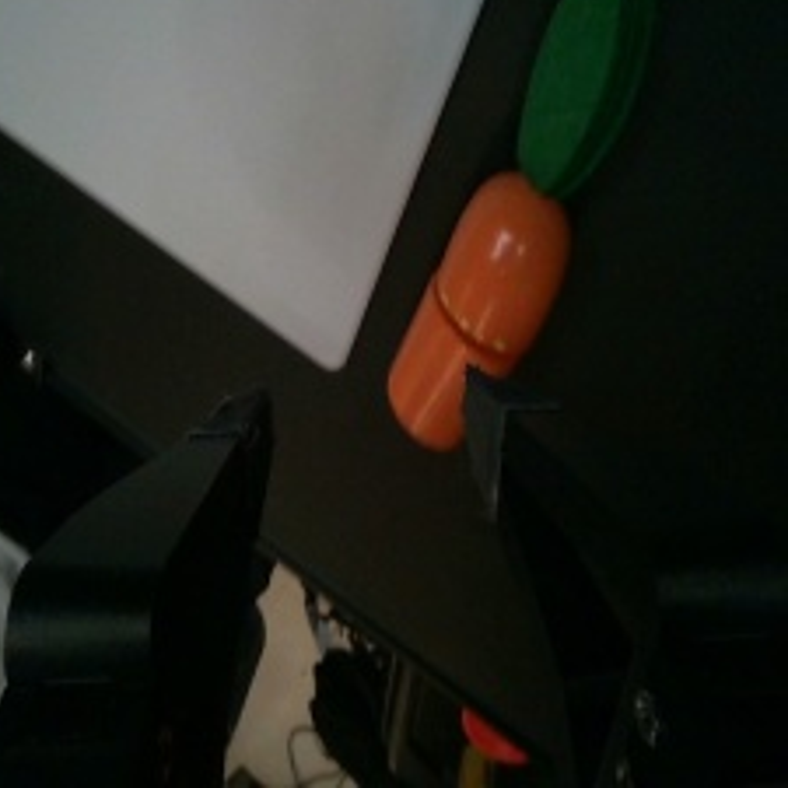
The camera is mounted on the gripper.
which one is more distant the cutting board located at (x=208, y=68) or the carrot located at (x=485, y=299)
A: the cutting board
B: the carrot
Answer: A
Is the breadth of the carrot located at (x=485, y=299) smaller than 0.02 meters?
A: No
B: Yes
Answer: A
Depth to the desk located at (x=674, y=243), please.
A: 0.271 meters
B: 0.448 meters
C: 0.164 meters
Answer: C
